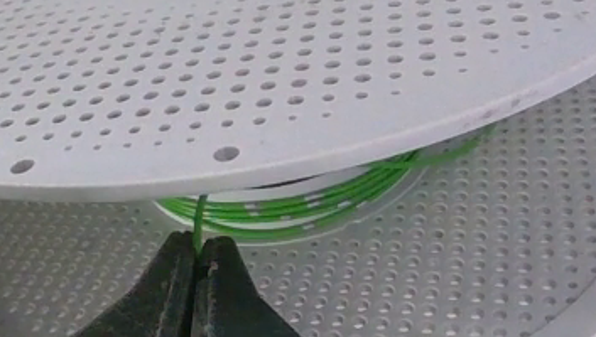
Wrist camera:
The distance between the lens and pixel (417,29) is 116 millimetres.
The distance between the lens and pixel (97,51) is 128 millimetres.
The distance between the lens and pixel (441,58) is 107 millimetres.
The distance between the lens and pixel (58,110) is 114 millimetres.
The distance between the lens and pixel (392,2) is 124 millimetres.
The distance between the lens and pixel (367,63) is 110 millimetres.
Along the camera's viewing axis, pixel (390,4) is 124 millimetres out.
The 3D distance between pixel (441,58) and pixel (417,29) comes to 10 millimetres.
